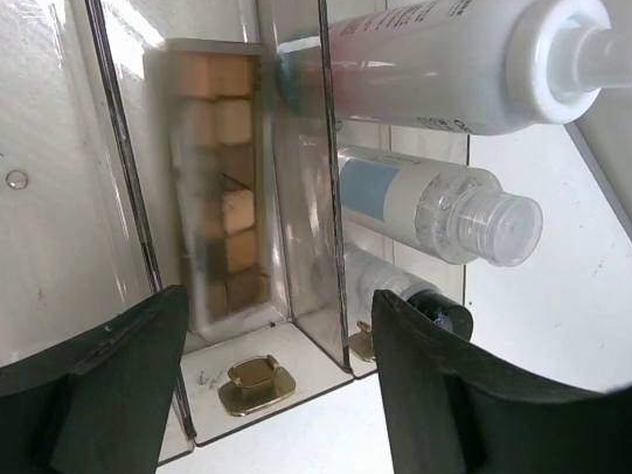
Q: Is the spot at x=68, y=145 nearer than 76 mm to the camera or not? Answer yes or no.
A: no
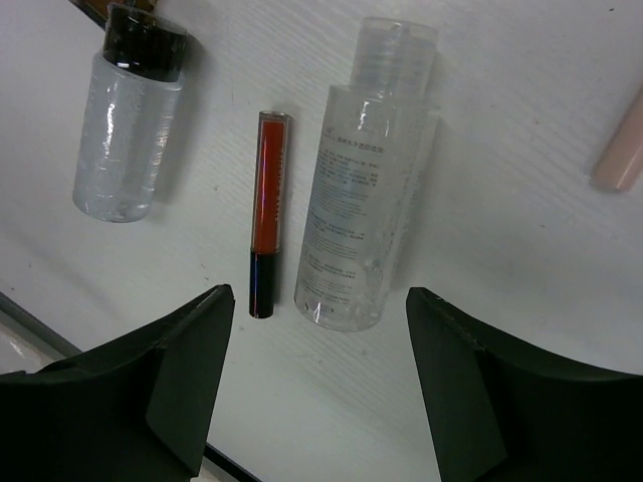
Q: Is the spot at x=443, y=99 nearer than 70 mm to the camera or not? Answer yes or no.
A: no
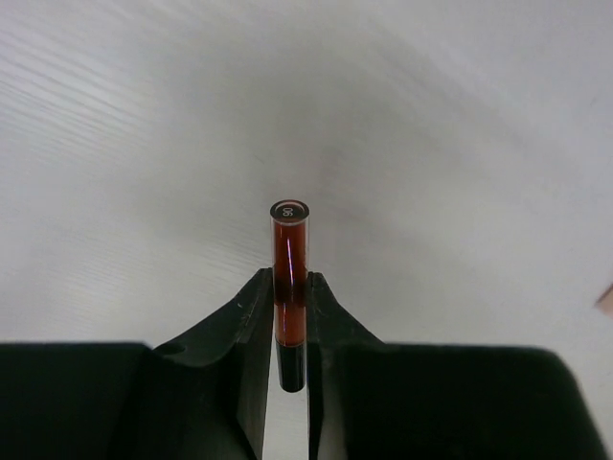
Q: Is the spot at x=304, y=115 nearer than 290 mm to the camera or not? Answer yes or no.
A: yes
